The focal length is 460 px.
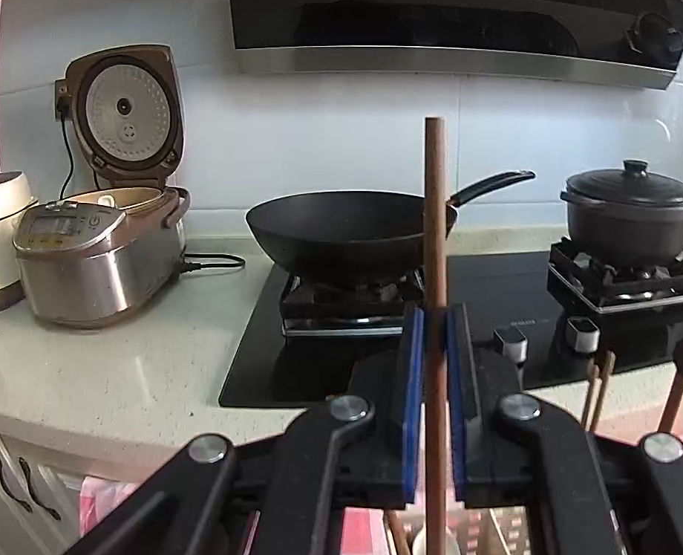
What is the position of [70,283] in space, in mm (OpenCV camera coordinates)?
(-410, 25, 605)

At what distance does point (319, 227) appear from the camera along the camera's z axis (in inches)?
30.29

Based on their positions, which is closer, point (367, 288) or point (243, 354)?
point (243, 354)

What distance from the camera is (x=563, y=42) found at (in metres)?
0.70

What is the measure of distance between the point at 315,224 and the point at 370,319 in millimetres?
207

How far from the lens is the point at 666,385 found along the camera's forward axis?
0.44 metres

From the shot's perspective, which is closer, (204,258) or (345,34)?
(345,34)

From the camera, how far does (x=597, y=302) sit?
628 millimetres

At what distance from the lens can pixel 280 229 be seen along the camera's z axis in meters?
0.72

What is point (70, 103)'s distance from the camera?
2.539ft

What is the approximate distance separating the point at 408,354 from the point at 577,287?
0.70 meters

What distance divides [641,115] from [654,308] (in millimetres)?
542

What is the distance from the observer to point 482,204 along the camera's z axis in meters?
0.95

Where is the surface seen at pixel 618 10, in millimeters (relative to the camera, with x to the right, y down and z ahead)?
(498, -488, 629)

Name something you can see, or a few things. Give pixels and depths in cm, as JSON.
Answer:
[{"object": "white counter", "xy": [89, 380], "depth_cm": 54.0}]

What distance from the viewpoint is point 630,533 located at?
60 millimetres

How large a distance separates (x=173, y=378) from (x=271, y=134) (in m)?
0.55
